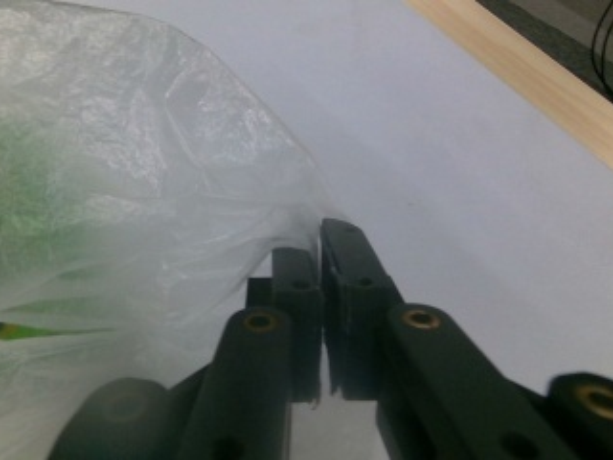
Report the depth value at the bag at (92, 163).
~176 millimeters.

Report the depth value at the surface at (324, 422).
~165 millimeters.

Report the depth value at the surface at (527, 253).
~200 millimeters.

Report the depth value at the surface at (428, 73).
~237 millimeters.

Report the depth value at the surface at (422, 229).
~201 millimeters.

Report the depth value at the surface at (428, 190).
~209 millimeters.

